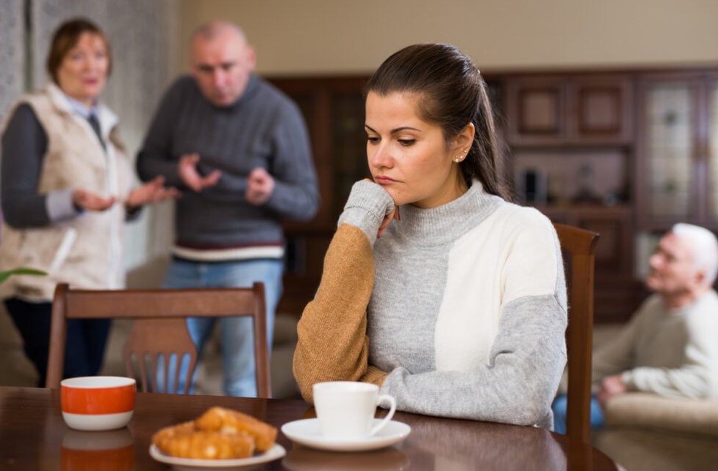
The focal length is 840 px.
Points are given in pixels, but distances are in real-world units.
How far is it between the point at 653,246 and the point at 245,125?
3903mm

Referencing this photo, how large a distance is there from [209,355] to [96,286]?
1985mm

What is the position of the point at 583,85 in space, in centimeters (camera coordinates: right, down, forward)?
(151, -101, 568)

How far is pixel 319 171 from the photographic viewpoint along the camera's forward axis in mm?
6014

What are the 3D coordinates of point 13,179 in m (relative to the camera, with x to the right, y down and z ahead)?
(-0.90, -0.15, 2.21)

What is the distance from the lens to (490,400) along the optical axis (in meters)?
1.06

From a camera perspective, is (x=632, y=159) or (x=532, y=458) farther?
(x=632, y=159)

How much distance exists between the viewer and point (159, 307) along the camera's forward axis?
4.88 feet

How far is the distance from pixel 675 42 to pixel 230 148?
13.7 feet

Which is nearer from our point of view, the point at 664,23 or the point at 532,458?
the point at 532,458

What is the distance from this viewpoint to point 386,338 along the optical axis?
4.25 feet

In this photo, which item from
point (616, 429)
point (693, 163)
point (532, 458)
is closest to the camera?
point (532, 458)

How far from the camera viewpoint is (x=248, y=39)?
6.25 metres

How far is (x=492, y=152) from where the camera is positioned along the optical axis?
144 centimetres

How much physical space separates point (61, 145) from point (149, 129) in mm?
463

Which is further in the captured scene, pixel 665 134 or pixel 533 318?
pixel 665 134

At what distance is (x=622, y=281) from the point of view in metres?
5.66

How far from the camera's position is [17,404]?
114 centimetres

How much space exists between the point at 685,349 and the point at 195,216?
5.02 ft

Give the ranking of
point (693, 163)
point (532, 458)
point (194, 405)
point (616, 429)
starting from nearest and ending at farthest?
point (532, 458) < point (194, 405) < point (616, 429) < point (693, 163)

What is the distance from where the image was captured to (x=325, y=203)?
6042 mm

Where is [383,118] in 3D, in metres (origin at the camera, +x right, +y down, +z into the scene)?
(0.04, -0.18, 1.31)

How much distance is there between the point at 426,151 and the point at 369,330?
29 cm
